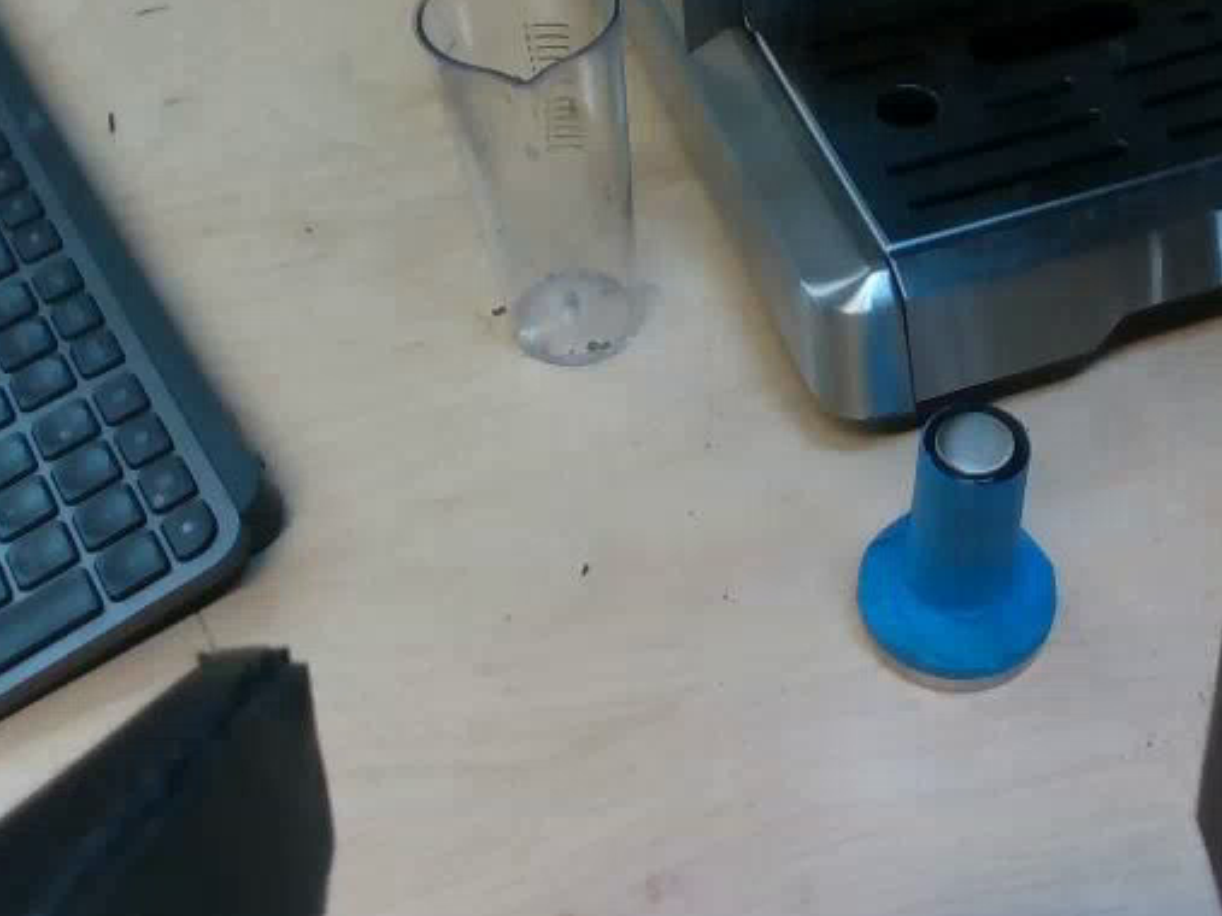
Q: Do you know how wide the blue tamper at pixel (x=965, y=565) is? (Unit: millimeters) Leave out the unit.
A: 42
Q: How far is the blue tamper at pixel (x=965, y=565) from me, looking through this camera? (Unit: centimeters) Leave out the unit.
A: 35
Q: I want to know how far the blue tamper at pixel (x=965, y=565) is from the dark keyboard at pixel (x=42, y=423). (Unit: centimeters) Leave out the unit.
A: 26
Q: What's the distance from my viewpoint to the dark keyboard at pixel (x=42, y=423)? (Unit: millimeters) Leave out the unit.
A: 419
